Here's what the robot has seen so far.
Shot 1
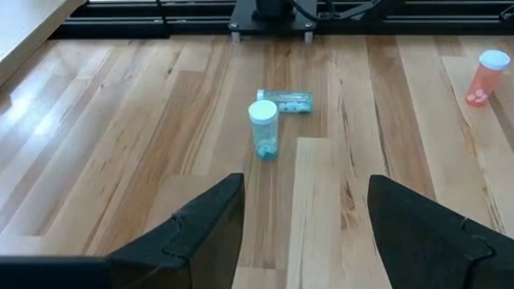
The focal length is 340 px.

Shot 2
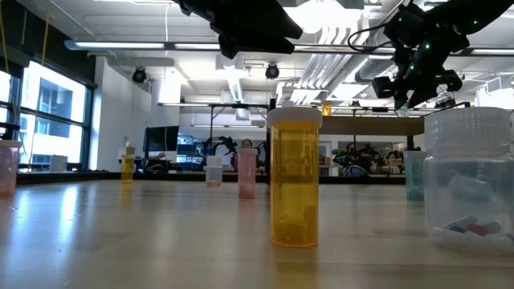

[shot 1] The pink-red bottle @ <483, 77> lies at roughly 13.6 in from the camera.
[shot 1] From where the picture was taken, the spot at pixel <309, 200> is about 12.5 in away.
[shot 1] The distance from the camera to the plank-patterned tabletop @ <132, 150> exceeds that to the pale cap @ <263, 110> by 2.6 in.
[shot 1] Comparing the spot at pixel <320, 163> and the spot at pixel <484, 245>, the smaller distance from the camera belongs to the spot at pixel <484, 245>.
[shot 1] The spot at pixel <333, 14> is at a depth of 19.0 in.
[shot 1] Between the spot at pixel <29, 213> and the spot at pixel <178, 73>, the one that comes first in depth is the spot at pixel <29, 213>.
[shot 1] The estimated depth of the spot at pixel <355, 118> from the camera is 14.9 in.
